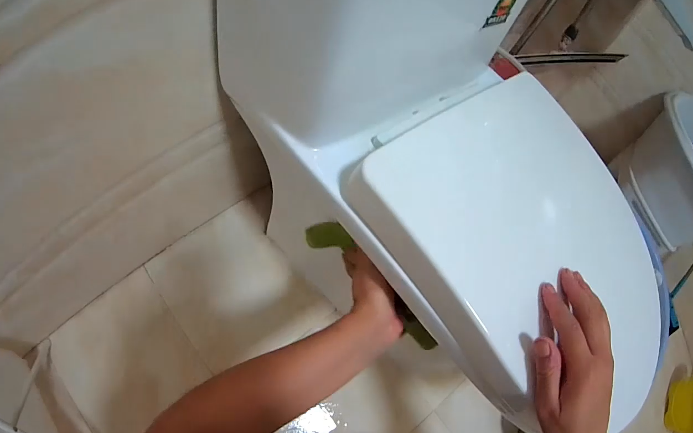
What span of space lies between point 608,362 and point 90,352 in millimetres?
773

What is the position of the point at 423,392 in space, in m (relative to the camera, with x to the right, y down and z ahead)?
(0.164, 0.352, 0.618)

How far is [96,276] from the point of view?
0.487m

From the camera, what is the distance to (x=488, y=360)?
0.801 feet

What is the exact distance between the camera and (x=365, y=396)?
577mm

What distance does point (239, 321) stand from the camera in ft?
1.924

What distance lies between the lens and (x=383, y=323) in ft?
1.096

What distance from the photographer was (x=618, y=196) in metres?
0.364

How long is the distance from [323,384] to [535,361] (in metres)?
0.194

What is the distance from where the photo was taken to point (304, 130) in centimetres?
31.0

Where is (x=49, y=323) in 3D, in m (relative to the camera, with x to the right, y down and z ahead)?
(-0.570, 0.187, 0.444)

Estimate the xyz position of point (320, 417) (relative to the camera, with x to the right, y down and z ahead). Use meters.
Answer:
(-0.042, 0.360, 0.535)

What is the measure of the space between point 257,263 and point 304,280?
9.8cm

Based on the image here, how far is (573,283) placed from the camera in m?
0.248

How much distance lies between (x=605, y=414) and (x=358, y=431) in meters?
0.477

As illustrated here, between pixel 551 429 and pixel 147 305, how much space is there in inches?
25.64

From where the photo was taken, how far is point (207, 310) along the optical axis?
58.0cm
